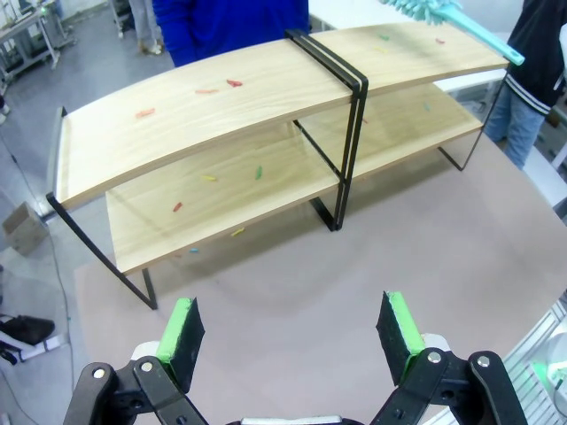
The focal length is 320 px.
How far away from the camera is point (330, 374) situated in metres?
0.518

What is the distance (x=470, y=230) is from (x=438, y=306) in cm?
21.6

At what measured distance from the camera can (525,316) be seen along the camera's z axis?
54.0 centimetres

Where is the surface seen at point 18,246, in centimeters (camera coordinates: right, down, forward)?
(-165.9, 18.4, 151.7)

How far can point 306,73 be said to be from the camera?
0.426 metres

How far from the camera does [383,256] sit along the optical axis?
25.23 inches

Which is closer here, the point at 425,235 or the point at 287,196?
the point at 287,196

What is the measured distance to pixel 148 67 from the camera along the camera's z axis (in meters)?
2.509

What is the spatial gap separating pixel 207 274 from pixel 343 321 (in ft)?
0.923

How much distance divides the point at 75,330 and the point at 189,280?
3.974 feet

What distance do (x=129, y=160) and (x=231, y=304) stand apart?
351 millimetres

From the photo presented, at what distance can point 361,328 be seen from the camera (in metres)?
0.561

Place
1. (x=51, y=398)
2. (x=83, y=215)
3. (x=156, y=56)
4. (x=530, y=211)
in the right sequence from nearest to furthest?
(x=530, y=211) → (x=51, y=398) → (x=83, y=215) → (x=156, y=56)

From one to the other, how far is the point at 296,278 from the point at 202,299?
0.189 meters

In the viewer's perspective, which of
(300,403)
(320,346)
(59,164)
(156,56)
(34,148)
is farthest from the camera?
(156,56)

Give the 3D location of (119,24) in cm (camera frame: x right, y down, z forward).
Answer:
(-198.7, -233.6, 303.7)

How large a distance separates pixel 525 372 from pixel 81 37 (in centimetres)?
515.1

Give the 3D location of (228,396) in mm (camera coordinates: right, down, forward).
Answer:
(-97, 314, 499)

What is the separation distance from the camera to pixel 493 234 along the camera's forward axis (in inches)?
25.85

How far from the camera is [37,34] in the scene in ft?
8.855

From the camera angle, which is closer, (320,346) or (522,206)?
(320,346)

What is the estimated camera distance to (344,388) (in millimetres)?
502

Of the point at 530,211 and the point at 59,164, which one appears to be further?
the point at 530,211
